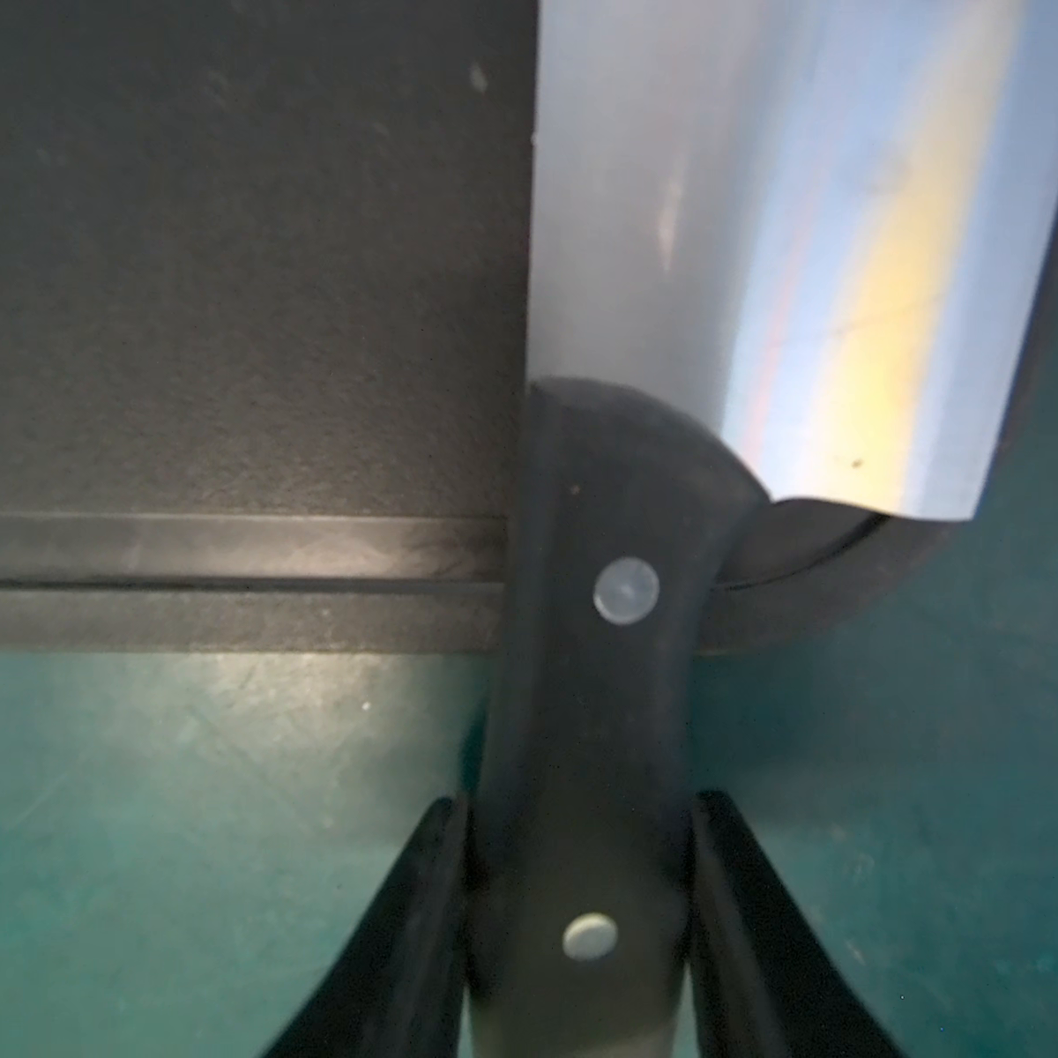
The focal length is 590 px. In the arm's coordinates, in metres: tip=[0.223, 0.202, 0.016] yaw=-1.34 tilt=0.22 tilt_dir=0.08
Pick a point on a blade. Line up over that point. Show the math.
Blade: at (802, 163)
Where the gripper would land: (585, 861)
Offset right in the image ≈ 0.023 m
Offset up in the image ≈ 0.092 m
Image right, in the arm's axes = (cos(yaw), sin(yaw)) = (cos(-1.34), sin(-1.34)) = (0.229, -0.973)
Image up, in the arm's axes = (-sin(yaw), cos(yaw)) = (0.973, 0.229)
Move = offset right × image right + offset up × image up = 0.023 × (0.229, -0.973) + 0.092 × (0.973, 0.229) = (0.095, -0.001) m
Target = tip + move = (0.223, 0.202) + (0.095, -0.001) = (0.318, 0.201) m
Distance to move = √(0.095² + (-0.001)²) = 0.095 m
Lined up before moving (within 0.02 m)? 0.095 ≥ 0.02, so no
